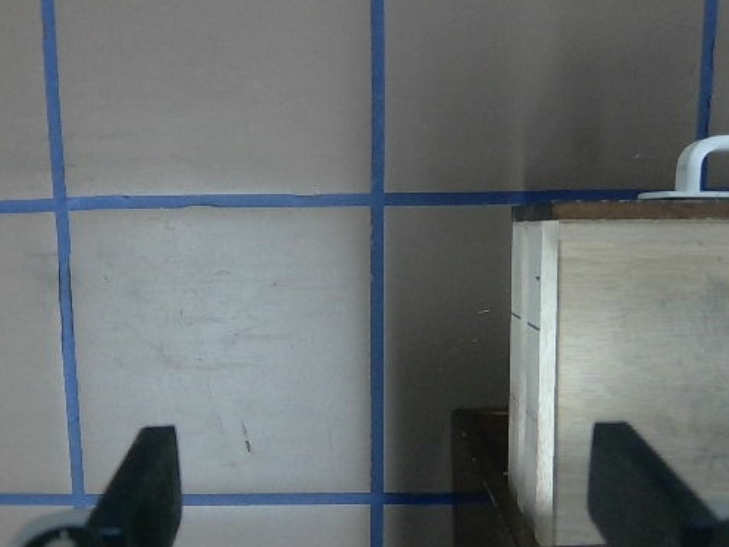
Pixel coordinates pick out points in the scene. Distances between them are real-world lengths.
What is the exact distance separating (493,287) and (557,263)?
0.510 feet

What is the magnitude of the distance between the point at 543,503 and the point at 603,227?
156mm

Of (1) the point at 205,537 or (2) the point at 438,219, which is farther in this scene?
(1) the point at 205,537

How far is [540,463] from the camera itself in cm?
36.9

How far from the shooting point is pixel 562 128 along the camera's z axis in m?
0.508

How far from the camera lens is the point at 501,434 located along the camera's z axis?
48.6cm

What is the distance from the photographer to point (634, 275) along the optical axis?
15.88 inches

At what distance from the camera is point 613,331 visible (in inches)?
15.99

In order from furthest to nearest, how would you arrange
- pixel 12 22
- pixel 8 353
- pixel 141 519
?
pixel 8 353 > pixel 12 22 > pixel 141 519

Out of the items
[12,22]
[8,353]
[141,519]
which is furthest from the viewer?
[8,353]

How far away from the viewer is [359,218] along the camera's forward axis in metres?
0.514

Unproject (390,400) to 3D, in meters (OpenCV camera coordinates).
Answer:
(0.020, 0.099, 0.536)

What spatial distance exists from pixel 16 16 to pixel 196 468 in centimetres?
36.4

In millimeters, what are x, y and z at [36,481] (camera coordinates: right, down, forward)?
(-261, 166, 537)

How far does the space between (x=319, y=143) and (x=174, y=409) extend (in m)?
0.234

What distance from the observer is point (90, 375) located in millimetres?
526

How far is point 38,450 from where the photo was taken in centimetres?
53.4

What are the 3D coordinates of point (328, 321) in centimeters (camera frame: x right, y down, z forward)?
(-2.8, 3.6, 52.5)

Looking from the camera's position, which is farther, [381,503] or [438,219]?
[381,503]

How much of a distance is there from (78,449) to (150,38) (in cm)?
32.0

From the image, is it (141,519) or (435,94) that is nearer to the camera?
(141,519)

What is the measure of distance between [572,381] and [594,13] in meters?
0.268

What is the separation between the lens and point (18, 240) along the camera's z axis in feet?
1.667
